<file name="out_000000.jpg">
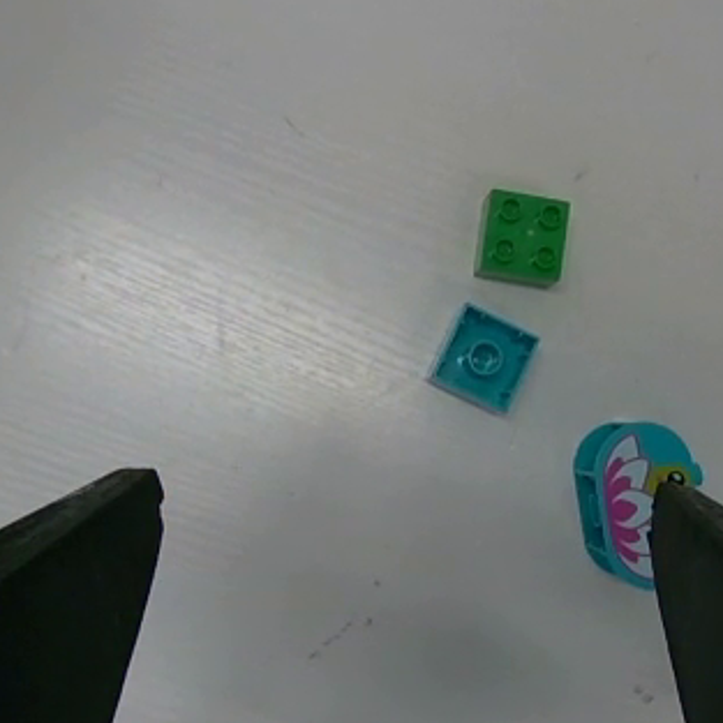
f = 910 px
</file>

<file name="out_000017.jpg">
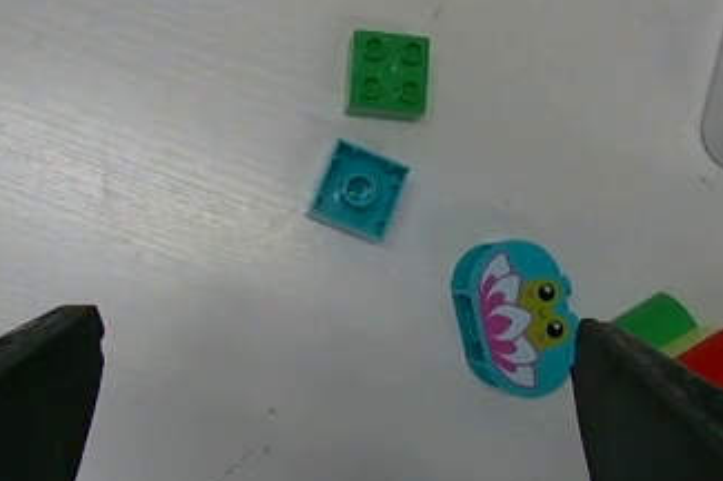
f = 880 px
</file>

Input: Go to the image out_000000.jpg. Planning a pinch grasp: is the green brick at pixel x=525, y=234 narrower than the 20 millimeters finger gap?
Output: nope
